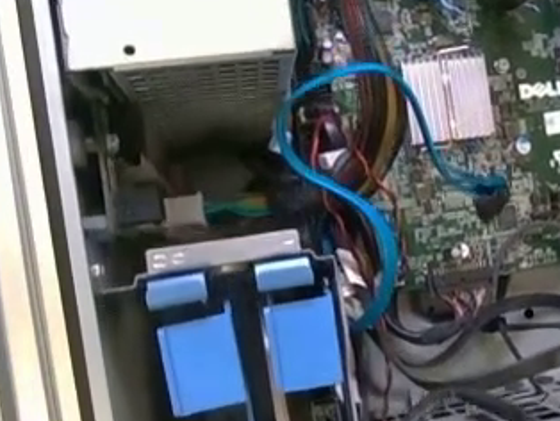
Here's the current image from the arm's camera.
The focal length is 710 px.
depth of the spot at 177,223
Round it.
0.26 meters
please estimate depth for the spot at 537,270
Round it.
0.36 meters
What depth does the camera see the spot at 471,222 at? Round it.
0.35 meters
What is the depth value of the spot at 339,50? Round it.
0.33 meters
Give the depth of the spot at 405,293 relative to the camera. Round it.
0.35 meters
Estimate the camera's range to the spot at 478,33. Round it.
0.36 meters
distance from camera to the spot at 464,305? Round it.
0.34 meters
